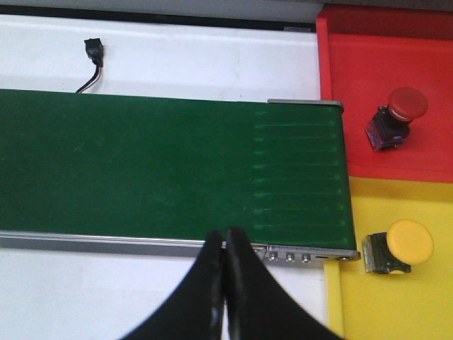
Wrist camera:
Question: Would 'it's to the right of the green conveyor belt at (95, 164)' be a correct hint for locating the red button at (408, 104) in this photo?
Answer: Yes.

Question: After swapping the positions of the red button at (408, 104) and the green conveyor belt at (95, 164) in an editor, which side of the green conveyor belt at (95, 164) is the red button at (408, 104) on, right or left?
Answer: Left.

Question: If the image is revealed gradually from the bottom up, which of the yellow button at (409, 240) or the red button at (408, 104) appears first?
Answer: The yellow button.

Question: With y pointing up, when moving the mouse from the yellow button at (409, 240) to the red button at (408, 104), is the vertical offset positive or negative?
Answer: Positive.

